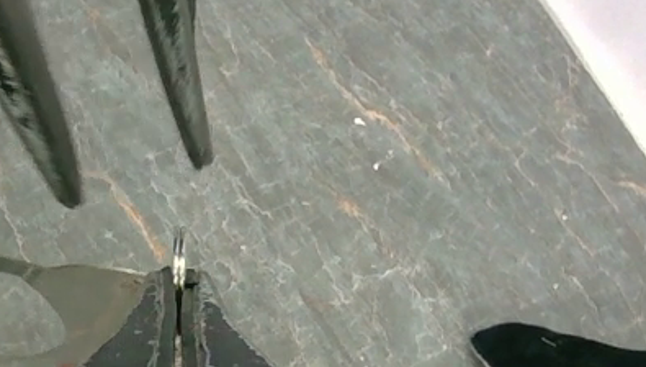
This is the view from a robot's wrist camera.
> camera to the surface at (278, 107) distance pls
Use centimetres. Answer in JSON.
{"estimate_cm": 61.4}
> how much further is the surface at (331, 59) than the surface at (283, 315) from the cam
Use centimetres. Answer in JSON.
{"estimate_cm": 17.2}
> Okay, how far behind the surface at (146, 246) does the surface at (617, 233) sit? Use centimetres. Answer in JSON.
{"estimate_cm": 21.5}
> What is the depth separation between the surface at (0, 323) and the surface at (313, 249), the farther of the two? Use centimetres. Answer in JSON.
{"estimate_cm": 13.4}
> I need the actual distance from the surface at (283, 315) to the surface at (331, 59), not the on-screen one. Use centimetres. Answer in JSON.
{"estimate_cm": 27.2}
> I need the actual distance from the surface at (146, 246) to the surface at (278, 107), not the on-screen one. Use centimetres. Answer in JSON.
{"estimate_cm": 18.9}
